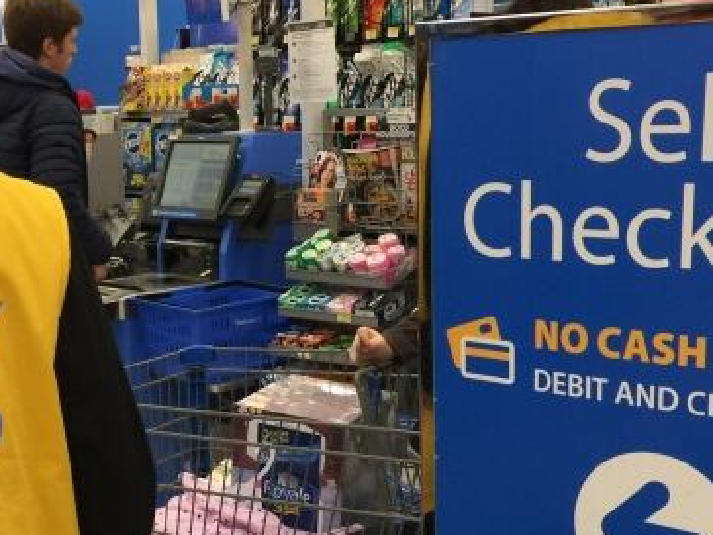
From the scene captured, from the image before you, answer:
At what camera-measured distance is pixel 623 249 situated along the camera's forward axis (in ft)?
3.84

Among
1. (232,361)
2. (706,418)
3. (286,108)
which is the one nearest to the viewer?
(706,418)

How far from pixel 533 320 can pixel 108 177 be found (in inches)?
178

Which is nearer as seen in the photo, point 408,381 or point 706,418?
point 706,418

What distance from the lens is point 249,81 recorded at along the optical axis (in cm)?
507

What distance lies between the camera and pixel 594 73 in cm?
116

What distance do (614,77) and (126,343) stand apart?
3025mm

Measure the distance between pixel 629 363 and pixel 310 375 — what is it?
1209mm

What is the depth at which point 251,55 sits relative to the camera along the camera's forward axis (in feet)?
16.7

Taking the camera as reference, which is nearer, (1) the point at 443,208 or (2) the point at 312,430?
(1) the point at 443,208

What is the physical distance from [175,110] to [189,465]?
11.6 ft

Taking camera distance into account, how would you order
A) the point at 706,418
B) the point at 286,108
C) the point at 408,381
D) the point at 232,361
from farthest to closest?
the point at 286,108, the point at 232,361, the point at 408,381, the point at 706,418

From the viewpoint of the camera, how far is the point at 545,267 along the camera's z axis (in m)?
1.22

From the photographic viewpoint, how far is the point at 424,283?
1308 millimetres

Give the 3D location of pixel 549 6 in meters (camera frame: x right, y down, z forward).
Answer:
(0.47, -0.65, 2.84)

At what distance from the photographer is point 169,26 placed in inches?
568

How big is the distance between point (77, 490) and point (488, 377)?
48cm

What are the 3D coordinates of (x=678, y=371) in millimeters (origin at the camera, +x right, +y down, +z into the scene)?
(315, 102, 1157)

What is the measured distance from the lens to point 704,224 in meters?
1.12

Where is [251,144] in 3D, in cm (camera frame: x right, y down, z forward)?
(-40, -48, 426)

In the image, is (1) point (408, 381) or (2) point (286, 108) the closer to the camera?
(1) point (408, 381)

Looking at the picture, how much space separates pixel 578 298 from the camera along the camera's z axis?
1201 millimetres

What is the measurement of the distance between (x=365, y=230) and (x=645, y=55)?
255cm
